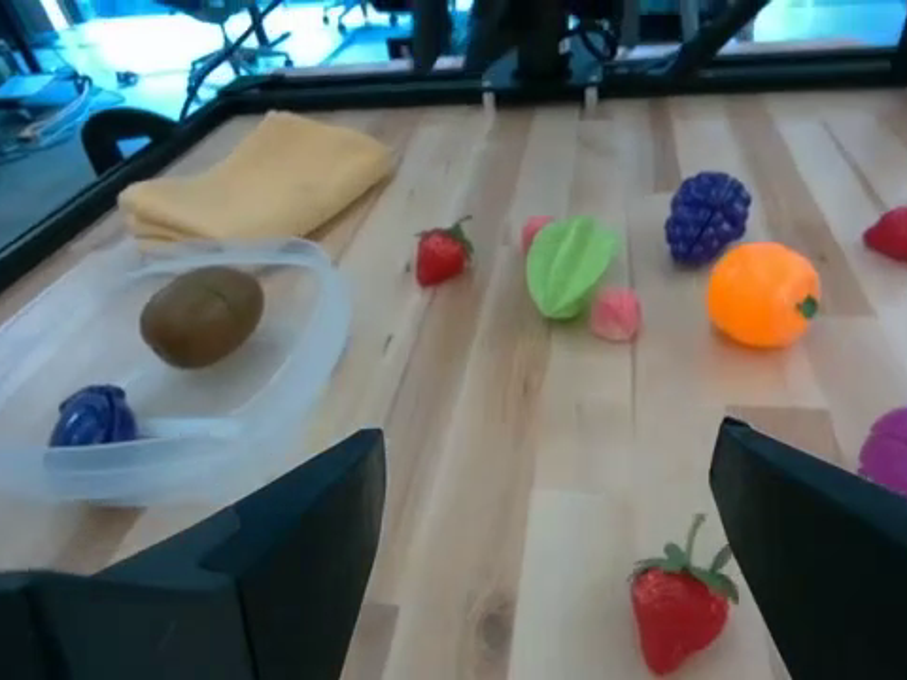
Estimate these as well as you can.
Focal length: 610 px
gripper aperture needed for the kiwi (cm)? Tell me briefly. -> Somewhere near 6.5cm.
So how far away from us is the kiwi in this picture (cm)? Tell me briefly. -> 31.7cm, roughly.
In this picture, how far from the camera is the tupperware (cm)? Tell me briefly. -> Estimated at 24.0cm.
